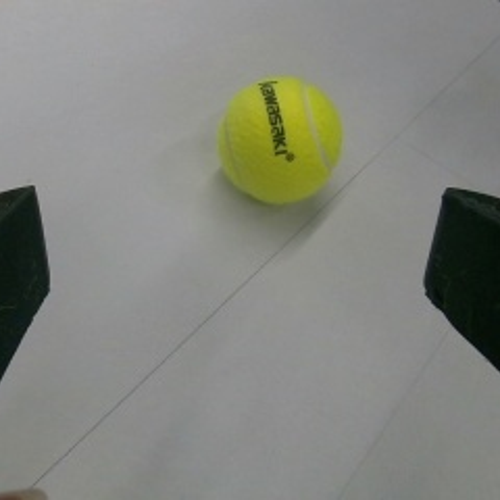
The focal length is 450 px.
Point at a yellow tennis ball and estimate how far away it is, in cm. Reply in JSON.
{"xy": [280, 132], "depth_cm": 21.7}
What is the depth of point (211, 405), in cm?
19.8
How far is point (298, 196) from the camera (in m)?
0.239
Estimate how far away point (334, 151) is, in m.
0.230
